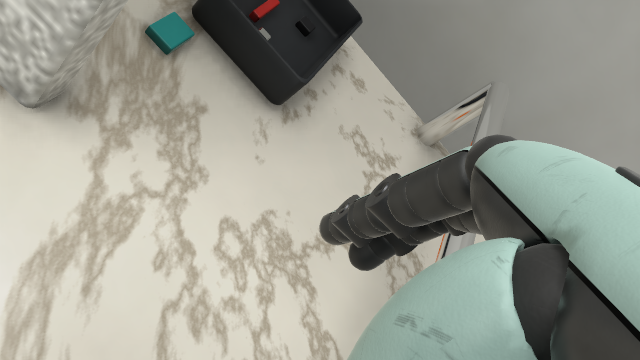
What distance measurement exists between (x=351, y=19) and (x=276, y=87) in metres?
0.177

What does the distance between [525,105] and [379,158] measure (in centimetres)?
36.7

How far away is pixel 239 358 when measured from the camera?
1.241 ft

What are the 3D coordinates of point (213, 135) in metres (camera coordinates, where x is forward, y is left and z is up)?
(0.453, 0.088, 0.037)

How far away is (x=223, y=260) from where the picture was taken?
405 mm

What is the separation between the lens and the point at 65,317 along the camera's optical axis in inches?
12.35

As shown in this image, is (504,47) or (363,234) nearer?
(363,234)

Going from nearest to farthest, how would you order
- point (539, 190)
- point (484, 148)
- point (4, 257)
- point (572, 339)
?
point (572, 339) → point (539, 190) → point (484, 148) → point (4, 257)

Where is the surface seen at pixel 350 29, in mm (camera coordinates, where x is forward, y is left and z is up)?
(614, -34, 169)

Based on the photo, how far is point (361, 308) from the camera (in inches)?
18.97

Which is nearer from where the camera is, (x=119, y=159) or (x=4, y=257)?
(x=4, y=257)

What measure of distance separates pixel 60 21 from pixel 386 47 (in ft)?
2.127

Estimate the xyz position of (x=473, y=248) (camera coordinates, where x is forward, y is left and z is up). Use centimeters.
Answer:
(8.2, -2.3, -1.0)

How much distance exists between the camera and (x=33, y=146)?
0.345 m

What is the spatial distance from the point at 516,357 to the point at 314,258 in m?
0.402

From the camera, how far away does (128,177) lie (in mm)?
381

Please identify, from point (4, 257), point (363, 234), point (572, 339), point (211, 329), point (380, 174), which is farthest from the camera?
point (380, 174)

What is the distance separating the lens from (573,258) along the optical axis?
71 mm

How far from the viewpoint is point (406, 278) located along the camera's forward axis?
544 mm

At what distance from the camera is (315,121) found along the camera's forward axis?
0.555m

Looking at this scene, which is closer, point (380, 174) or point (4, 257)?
point (4, 257)

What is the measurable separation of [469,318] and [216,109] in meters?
0.416

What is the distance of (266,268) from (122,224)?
0.118m
